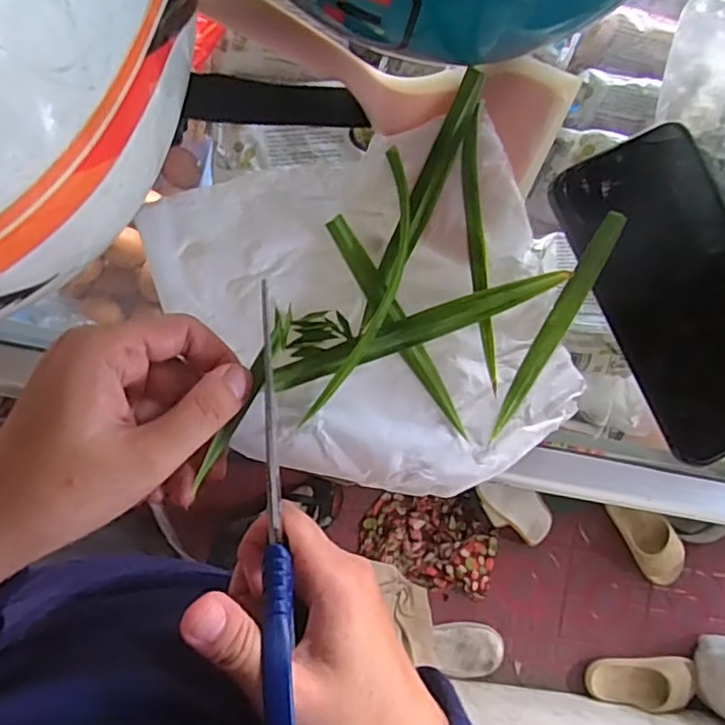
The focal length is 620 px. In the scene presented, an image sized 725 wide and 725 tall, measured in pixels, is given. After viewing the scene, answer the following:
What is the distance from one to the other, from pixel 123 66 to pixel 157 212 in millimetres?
140

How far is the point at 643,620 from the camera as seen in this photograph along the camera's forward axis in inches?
53.49

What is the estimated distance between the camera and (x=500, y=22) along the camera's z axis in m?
0.264

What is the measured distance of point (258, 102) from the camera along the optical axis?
295mm

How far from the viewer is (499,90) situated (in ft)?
1.023

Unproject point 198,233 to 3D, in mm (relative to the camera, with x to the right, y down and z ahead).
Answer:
(-78, -62, 298)

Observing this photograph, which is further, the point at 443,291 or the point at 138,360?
the point at 443,291

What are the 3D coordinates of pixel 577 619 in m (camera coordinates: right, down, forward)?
(0.459, 0.549, 1.330)

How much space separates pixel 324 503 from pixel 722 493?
0.945m

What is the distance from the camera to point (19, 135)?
14.0 centimetres

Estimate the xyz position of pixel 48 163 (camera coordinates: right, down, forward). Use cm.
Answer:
(-7.6, -4.8, 15.0)

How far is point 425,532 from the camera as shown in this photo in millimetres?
1273

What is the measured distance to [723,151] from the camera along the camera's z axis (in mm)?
315

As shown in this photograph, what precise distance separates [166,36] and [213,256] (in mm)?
129

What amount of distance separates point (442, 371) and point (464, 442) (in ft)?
0.122

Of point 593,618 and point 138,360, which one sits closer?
point 138,360

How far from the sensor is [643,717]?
4.197 feet

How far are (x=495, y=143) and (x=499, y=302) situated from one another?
0.264 feet

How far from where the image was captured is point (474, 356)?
313mm

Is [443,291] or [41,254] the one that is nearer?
[41,254]

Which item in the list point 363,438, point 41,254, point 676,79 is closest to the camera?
point 41,254

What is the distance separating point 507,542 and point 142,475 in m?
1.173

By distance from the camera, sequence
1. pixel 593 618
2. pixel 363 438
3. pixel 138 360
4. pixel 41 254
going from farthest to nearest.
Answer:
pixel 593 618
pixel 363 438
pixel 138 360
pixel 41 254
